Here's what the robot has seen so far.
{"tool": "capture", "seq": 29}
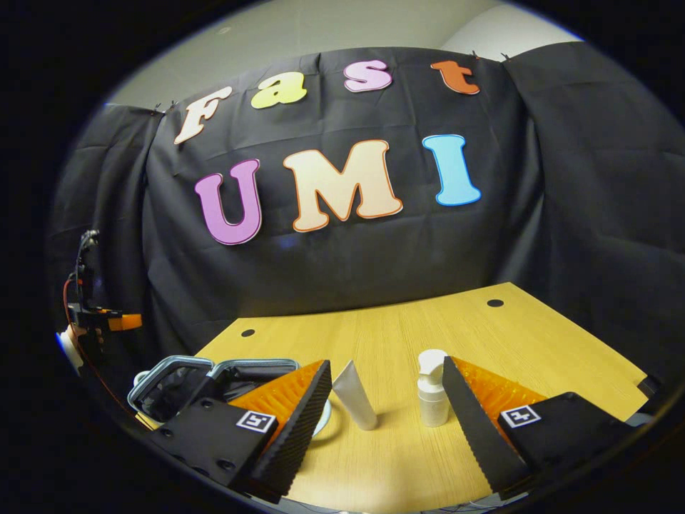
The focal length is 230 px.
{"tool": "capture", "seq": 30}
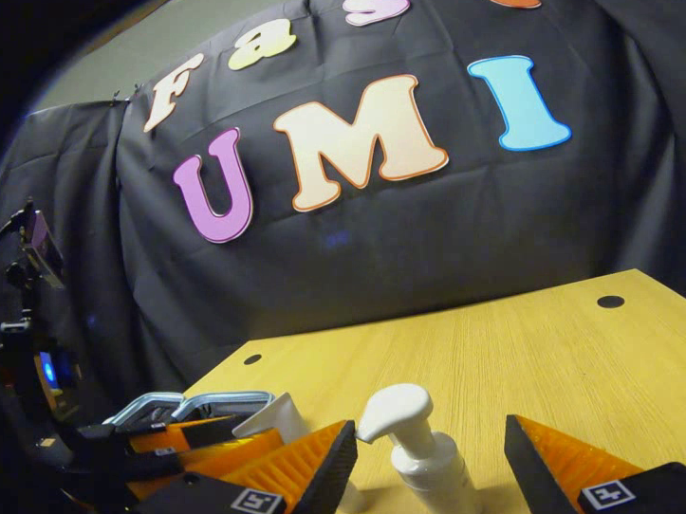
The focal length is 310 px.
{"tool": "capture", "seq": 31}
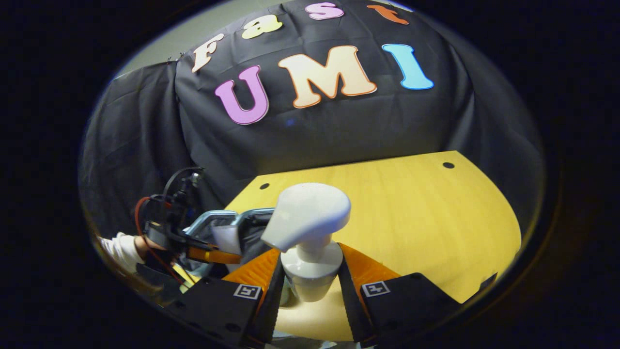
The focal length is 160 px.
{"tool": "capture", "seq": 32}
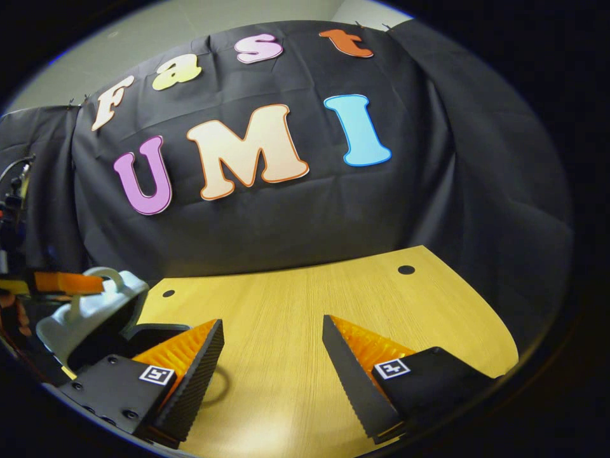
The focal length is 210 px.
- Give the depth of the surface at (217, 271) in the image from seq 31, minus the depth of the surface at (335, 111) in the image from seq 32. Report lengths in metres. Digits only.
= -0.289
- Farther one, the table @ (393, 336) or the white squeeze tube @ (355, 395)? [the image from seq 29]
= table
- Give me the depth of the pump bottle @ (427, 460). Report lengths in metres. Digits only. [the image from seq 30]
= 0.140
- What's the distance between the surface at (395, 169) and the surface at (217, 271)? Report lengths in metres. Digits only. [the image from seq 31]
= 0.722
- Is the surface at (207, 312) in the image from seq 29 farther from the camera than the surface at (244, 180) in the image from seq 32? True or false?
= true
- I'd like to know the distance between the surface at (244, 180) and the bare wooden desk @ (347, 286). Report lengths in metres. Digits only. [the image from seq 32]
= 0.485
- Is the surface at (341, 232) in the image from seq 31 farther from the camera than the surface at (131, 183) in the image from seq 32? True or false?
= false
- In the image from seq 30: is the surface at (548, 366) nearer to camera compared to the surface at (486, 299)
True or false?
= true
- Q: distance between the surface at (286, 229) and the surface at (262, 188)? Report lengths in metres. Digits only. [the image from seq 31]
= 0.723
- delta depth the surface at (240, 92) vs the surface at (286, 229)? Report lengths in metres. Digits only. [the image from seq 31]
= 0.519
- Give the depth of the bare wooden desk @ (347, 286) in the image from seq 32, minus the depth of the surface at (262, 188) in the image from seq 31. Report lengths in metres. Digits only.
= -0.189
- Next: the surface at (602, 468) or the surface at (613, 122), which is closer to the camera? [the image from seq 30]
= surface at (602, 468)
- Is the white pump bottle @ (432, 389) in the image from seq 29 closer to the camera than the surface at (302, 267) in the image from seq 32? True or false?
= true
